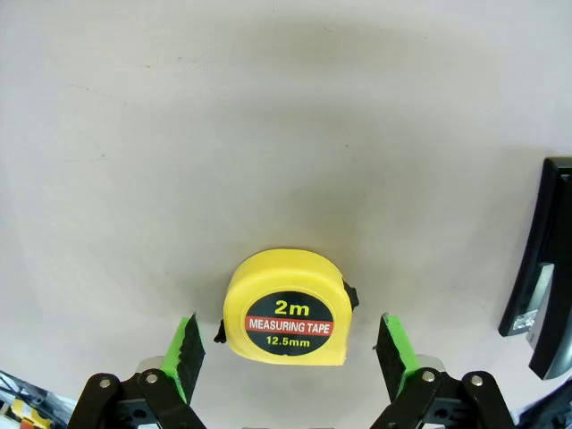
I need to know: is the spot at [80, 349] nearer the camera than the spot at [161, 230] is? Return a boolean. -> False
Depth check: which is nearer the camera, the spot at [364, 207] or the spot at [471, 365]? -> The spot at [364, 207].
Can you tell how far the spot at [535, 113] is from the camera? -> Roughly 11.6 cm.
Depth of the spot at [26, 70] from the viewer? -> Roughly 10.5 cm.
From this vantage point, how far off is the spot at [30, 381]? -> Roughly 22.5 cm.
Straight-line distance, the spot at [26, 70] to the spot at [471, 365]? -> Roughly 32.7 cm.
